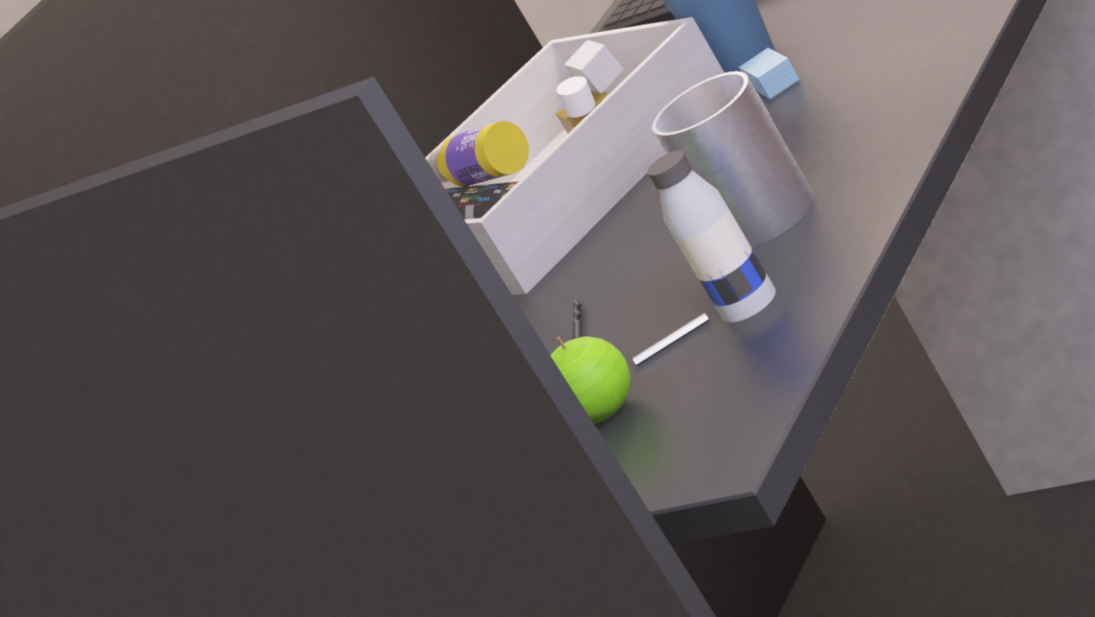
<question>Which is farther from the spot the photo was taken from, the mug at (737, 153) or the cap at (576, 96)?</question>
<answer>the cap</answer>
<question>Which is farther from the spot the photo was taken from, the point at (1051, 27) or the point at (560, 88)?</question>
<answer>the point at (1051, 27)</answer>
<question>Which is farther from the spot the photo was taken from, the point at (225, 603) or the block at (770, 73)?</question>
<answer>the block at (770, 73)</answer>
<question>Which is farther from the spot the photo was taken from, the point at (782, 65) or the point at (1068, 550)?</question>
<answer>the point at (1068, 550)</answer>
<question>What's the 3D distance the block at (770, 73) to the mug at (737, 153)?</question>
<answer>0.9 ft</answer>
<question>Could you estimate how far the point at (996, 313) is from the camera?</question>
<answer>9.9 ft</answer>
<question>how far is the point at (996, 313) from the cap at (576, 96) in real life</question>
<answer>2.9 ft</answer>
